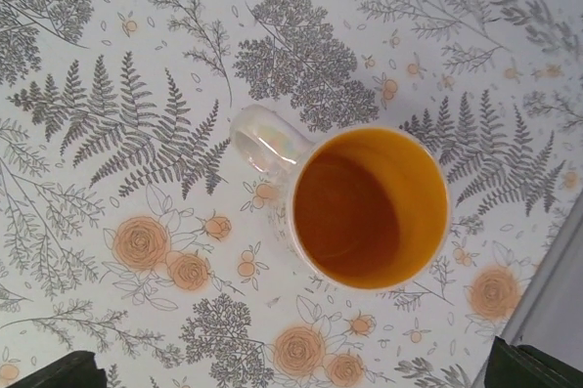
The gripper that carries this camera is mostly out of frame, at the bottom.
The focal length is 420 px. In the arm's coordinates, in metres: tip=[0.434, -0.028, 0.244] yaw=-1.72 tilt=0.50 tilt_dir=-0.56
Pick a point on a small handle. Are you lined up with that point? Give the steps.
Small handle: pixel (272, 146)
Spot straight below the gripper: (243, 272)
Error right in the image ≈ 0.022 m
Error up in the image ≈ 0.096 m
Image right, in the arm's axes = (cos(yaw), sin(yaw)) = (cos(-1.72), sin(-1.72)) = (-0.149, -0.989)
Image up, in the arm's axes = (-sin(yaw), cos(yaw)) = (0.989, -0.149)
Move = error right * image right + error up * image up = 0.022 * (-0.149, -0.989) + 0.096 * (0.989, -0.149) = (0.092, -0.036) m
Goal = tip + move = (0.434, -0.028) + (0.092, -0.036) = (0.526, -0.064) m
Distance to move = sqrt(0.092^2 + (-0.036)^2) = 0.099 m
Lined up (within 0.02 m)? 0.099 >= 0.02, so no
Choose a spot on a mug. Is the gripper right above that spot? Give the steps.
Mug: pixel (359, 216)
Spot straight below the gripper: (243, 272)
Error right in the image ≈ 0.088 m
Error up in the image ≈ 0.043 m
Image right, in the arm's axes = (cos(yaw), sin(yaw)) = (cos(-1.72), sin(-1.72)) = (-0.149, -0.989)
Image up, in the arm's axes = (-sin(yaw), cos(yaw)) = (0.989, -0.149)
Move = error right * image right + error up * image up = 0.088 * (-0.149, -0.989) + 0.043 * (0.989, -0.149) = (0.029, -0.093) m
Goal = tip + move = (0.434, -0.028) + (0.029, -0.093) = (0.463, -0.121) m
Distance to move = sqrt(0.029^2 + (-0.093)^2) = 0.097 m
Lined up (within 0.02 m)? 0.097 >= 0.02, so no
